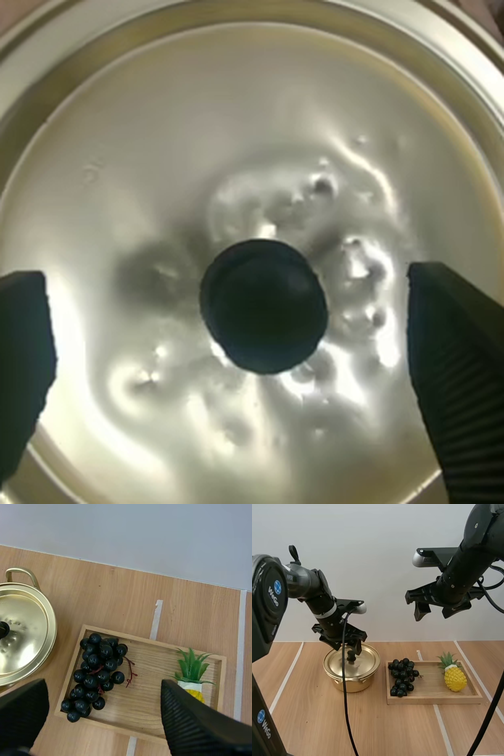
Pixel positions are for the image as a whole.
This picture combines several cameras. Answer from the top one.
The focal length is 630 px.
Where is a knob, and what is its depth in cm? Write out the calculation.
Pixel: (263, 304)
Edges: (233, 244), (293, 365)
Size in pixels = sqrt((293 - 233)^2 + (365 - 244)^2) = 135 px
Physical size: about 2.8 cm
Distance = focal length * physical size / size in pixels = 630 * 2.8 / 135 = 13.1 cm
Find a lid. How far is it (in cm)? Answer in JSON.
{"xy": [147, 195], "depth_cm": 15.1}
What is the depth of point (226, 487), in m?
0.149
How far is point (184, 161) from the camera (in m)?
0.153
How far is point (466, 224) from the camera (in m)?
0.159
